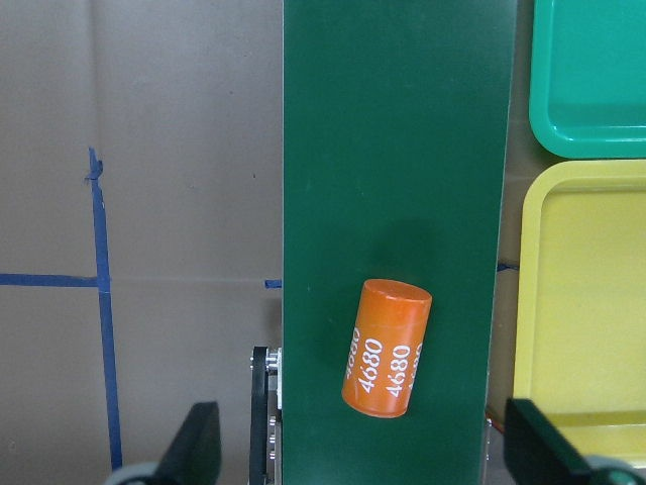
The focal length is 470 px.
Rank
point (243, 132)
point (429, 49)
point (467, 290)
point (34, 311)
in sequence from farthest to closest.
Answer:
point (34, 311)
point (243, 132)
point (467, 290)
point (429, 49)

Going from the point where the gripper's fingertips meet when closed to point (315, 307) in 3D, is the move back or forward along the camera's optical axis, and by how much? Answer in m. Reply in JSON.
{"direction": "forward", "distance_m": 0.167}

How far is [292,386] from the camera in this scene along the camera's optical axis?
337mm

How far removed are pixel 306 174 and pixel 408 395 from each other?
0.161 meters

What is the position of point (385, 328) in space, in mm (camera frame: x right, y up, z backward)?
(35, -56, -290)

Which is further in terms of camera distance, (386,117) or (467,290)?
(467,290)

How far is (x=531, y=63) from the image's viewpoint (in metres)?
0.342

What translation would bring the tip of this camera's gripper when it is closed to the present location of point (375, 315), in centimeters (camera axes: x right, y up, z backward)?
(1.9, 1.2, -13.3)

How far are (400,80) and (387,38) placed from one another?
0.088ft

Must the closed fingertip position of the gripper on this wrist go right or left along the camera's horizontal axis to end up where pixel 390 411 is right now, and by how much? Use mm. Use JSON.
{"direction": "right", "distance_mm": 28}

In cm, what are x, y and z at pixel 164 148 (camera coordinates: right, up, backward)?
(-13.4, 7.4, -37.8)

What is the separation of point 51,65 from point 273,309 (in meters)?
0.264

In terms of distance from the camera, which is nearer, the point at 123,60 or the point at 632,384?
the point at 123,60

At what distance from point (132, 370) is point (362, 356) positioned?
22.9 centimetres

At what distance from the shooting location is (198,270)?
15.58 inches

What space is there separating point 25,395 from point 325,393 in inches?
11.12

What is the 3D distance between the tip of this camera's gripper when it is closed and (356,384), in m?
0.149

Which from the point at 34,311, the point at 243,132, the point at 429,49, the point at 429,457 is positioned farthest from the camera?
the point at 34,311

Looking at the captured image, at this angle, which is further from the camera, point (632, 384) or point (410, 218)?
point (632, 384)

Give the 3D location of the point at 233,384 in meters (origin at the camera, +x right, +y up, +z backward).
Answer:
(-0.085, -0.129, -0.414)

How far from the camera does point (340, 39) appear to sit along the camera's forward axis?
0.296 metres

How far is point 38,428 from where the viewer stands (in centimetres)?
42.2

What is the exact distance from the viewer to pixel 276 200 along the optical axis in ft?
1.263

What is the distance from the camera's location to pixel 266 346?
1.337ft

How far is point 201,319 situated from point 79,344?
11.1 centimetres

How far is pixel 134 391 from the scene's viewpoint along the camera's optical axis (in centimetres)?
41.6

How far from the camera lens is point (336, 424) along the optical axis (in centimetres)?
34.3
